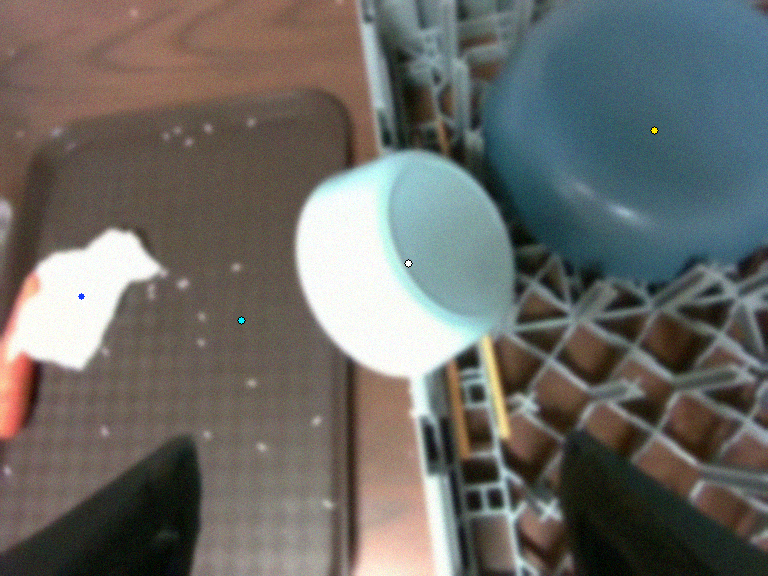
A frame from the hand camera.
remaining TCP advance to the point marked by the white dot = 14 centimetres.
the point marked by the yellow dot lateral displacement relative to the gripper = Right 15 centimetres.
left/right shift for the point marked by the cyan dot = Left 11 centimetres.
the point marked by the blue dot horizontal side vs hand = Left.
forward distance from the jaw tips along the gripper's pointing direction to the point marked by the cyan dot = 28 centimetres.
